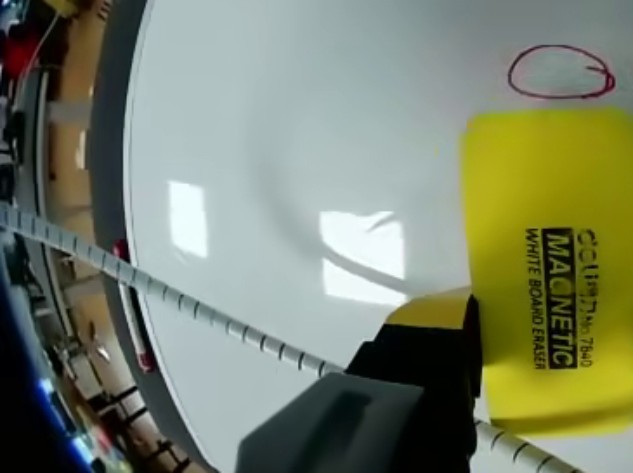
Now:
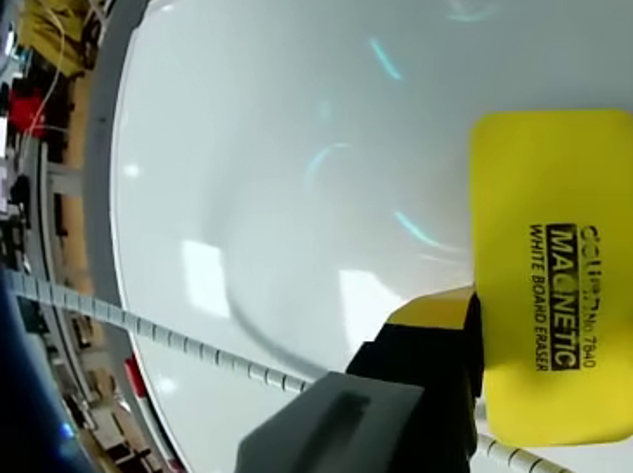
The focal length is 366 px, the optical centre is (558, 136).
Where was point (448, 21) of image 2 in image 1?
out of view
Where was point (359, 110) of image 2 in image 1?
out of view
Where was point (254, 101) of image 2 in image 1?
out of view
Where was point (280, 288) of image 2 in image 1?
[294, 111]
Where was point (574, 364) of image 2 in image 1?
moved
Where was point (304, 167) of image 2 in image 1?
[336, 13]
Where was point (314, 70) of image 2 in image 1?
out of view
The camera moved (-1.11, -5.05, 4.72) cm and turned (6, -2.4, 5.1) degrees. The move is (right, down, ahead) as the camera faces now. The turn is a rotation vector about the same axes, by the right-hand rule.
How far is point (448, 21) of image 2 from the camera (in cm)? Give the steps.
In image 1: out of view, so can't triangulate
Depth ≈ 13.6 cm
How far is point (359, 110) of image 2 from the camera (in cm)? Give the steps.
In image 1: out of view, so can't triangulate
Depth ≈ 12.9 cm
